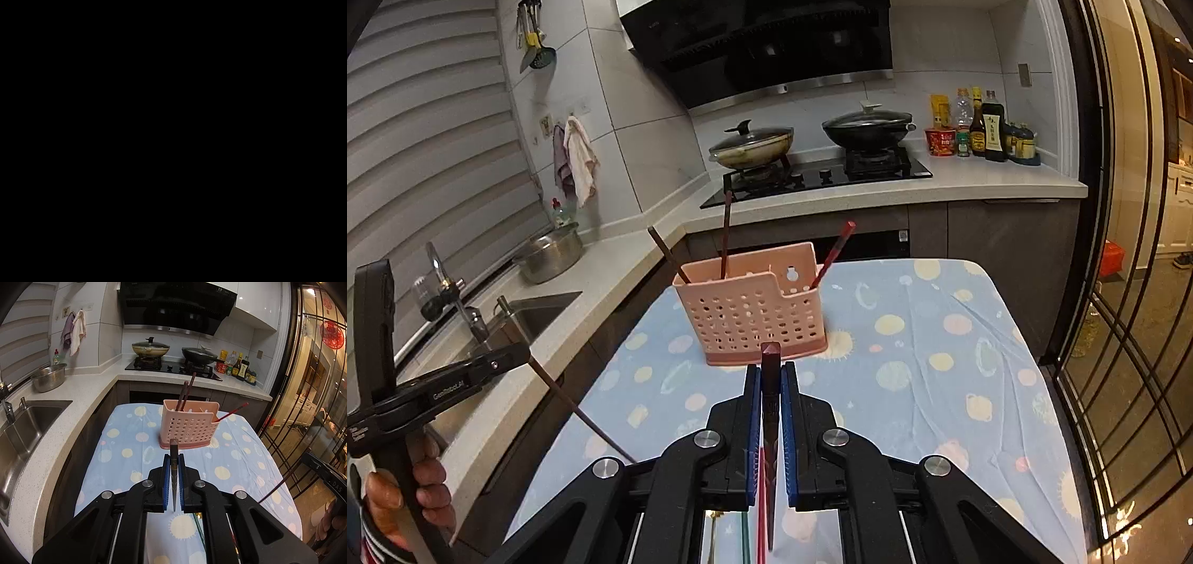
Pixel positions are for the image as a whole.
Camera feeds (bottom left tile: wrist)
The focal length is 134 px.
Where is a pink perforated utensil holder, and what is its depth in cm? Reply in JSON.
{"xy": [188, 425], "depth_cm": 37.9}
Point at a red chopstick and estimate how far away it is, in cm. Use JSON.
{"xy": [233, 412], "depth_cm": 38.8}
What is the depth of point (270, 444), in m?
1.07
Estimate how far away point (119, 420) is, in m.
0.49
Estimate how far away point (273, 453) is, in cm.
98.3
